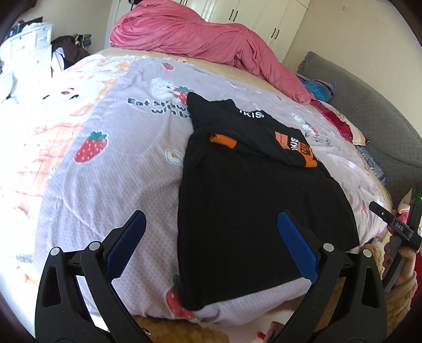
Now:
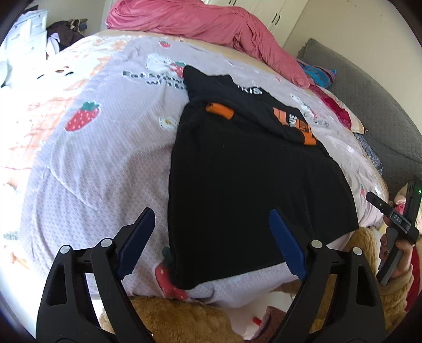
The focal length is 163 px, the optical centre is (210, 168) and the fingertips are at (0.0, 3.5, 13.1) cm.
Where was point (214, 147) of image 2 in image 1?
[218, 181]
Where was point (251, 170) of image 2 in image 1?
[253, 201]
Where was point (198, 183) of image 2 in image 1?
[205, 218]
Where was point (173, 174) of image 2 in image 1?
[181, 209]
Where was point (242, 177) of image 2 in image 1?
[245, 208]
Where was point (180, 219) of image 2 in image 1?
[188, 252]
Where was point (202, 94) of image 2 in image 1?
[206, 125]
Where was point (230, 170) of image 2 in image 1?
[233, 203]
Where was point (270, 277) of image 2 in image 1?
[272, 297]
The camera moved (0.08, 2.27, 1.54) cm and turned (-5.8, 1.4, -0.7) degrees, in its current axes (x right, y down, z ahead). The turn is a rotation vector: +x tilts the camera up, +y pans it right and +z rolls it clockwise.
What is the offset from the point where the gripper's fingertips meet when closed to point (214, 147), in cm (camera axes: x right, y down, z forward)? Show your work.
Match in image 1: (218, 181)
Lens distortion: small
With the camera's turn undone = (218, 181) rotated by (5.8, -1.4, 0.7) degrees = (214, 165)
Parallax in y = 165 − 147 = 18 px
Pixels from centre = 165 − 168 = -3 px
Depth = (focal length × move down − pixels from centre × move ahead) / parallax = (163 × 2.27 − (-3) × 1.54) / 18 = (370.01 − (-4.62)) / 18 = 374.63 / 18 = 20.8 cm
Right of the camera = (x − centre x) × depth / focal length = (214 − 210) × 20.8 / 163 = 0.5 cm
Down from the camera = (y − centre y) × depth / focal length = (147 − 168) × 20.8 / 163 = -2.7 cm
From the fingertips = (right, down, depth) − fingertips = (0.5, -2.7, 20.8) − (0.0, 3.5, 13.1) = (0.5, -6.2, 7.7) cm
Between the fingers? no
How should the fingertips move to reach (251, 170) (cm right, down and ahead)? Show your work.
Match in image 1: (253, 201)
Lens distortion: too large to triangulate
Depth ≈ 21.1 cm
Right of the camera = (x − centre x) × depth / focal length = (251 − 210) × 21.1 / 163 = 5.3 cm
Down from the camera = (y − centre y) × depth / focal length = (170 − 168) × 21.1 / 163 = 0.3 cm
From the fingertips = (right, down, depth) − fingertips = (5.3, 0.3, 21.1) − (0.0, 3.5, 13.1) = (5.3, -3.2, 8.0) cm
Between the fingers? no
